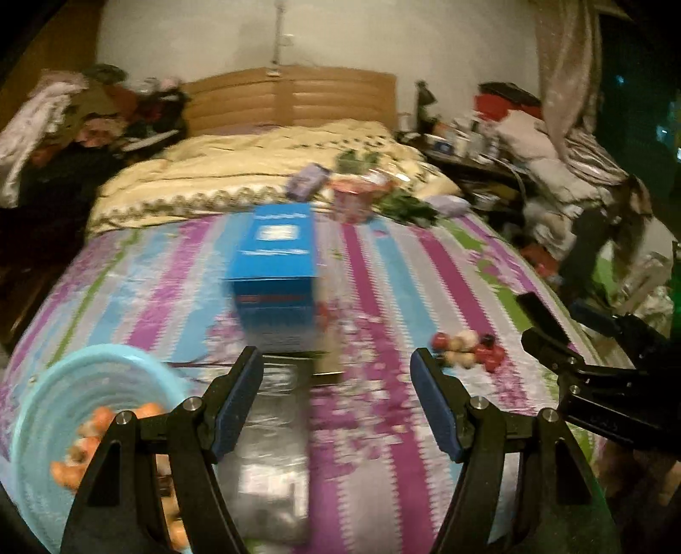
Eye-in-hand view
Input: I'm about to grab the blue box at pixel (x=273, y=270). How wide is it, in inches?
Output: It measures about 3.0 in.
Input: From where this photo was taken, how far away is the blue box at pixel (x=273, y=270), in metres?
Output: Roughly 0.225 m from the viewpoint.
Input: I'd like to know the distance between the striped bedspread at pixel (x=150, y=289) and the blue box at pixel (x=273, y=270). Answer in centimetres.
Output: ~42.6 cm
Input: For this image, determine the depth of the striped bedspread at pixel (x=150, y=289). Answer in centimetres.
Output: Maybe 46.2 cm.
